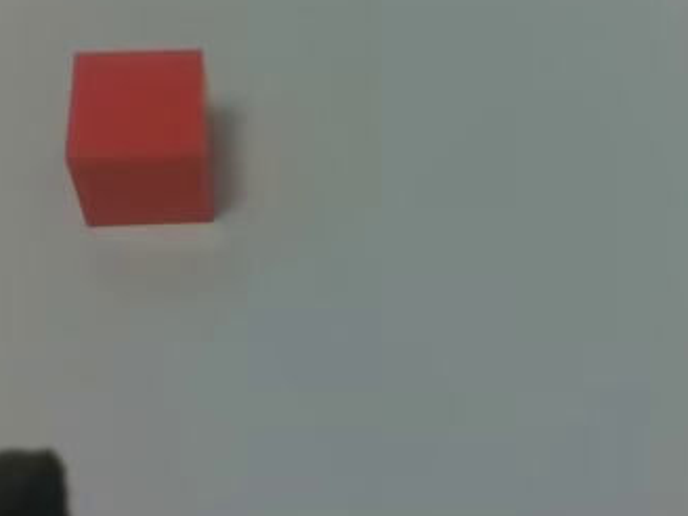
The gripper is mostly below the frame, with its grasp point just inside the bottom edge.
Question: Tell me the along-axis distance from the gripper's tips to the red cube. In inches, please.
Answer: 10.0 in.

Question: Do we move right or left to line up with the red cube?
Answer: Left.

